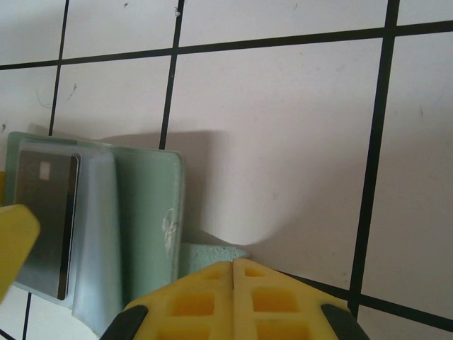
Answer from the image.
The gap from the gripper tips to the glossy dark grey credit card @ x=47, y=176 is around 110 mm.
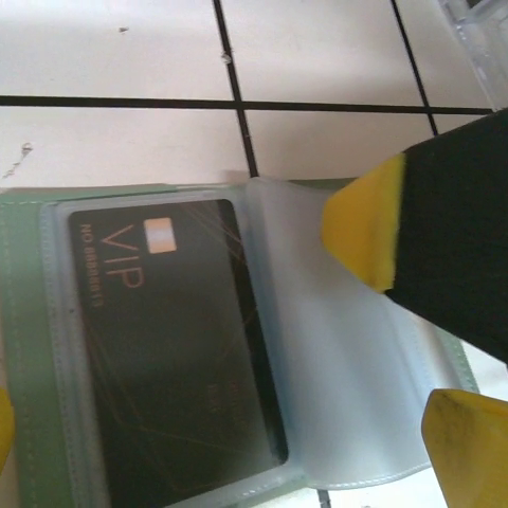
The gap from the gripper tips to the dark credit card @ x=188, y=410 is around 30 mm.
